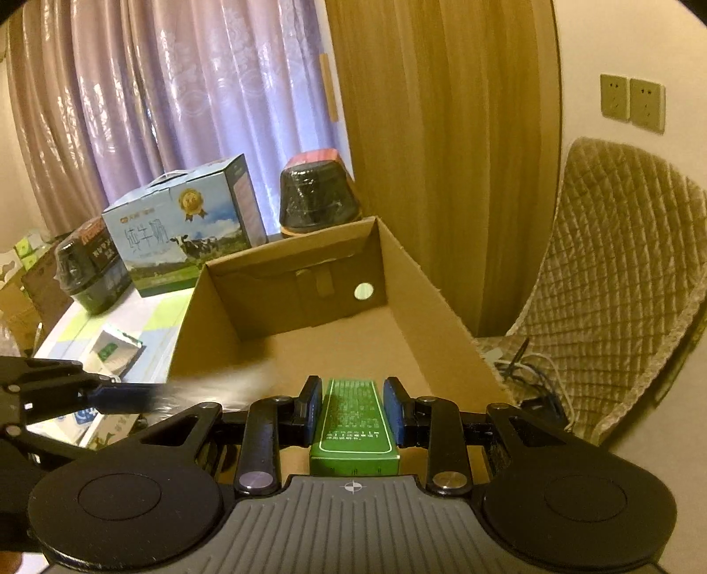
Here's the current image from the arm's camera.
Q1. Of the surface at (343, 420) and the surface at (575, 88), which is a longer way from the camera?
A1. The surface at (575, 88).

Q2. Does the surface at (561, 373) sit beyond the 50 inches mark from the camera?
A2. No.

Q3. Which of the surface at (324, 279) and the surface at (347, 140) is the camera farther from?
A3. The surface at (347, 140).

